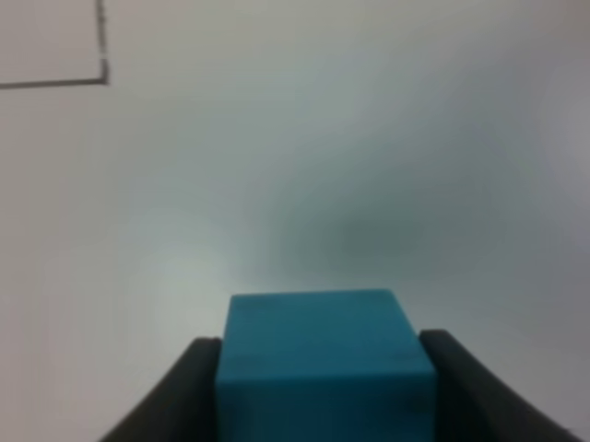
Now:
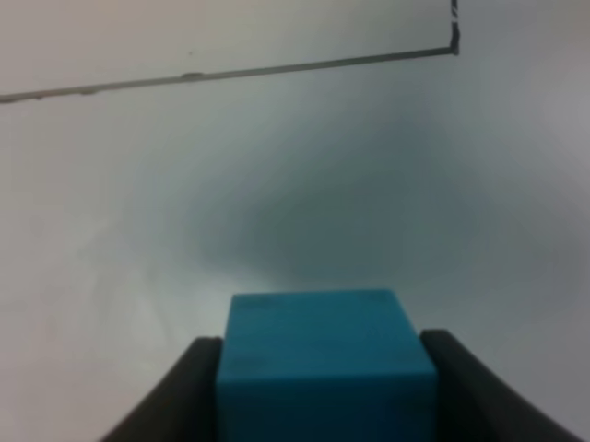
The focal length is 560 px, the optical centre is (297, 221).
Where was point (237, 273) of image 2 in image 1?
out of view
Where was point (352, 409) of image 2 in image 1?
moved
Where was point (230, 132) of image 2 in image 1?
out of view
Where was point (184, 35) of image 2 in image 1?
out of view
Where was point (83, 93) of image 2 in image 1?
out of view
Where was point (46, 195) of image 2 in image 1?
out of view
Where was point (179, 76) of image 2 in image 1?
out of view
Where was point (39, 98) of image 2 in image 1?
out of view
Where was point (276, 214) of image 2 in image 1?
out of view
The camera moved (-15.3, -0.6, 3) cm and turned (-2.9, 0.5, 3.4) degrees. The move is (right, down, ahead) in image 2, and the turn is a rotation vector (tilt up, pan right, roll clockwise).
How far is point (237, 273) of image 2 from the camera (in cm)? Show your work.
Same point in image 1: out of view, so can't triangulate
Estimated depth ≈ 21.2 cm
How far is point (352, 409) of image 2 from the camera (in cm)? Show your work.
Same point in image 1: it moved, so can't triangulate
Estimated depth ≈ 10.3 cm
